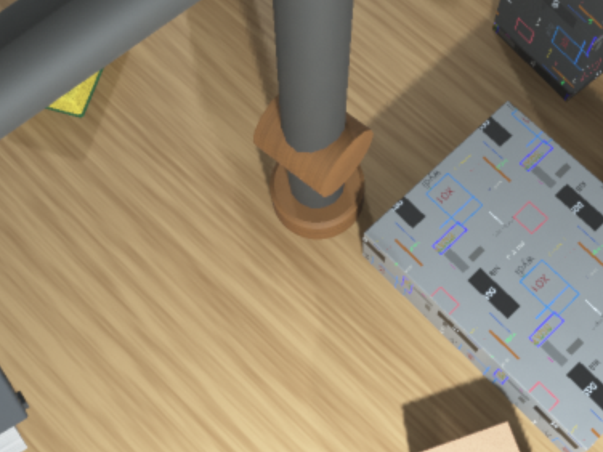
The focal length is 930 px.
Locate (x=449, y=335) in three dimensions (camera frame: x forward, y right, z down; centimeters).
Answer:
(72.8, 11.6, 8.6)

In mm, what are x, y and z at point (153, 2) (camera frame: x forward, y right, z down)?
(402, -64, -97)

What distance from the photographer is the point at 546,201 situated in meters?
0.712

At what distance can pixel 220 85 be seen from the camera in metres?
0.825

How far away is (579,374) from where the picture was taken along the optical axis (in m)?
0.668

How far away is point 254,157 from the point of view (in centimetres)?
80.1

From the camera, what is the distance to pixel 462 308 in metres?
0.688

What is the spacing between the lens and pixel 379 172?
0.791 m

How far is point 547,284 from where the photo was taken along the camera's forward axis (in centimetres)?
69.0

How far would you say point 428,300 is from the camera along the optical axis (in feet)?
2.300

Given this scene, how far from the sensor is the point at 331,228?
748 millimetres

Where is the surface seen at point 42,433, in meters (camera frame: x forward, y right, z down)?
(0.734, -0.201, 0.161)
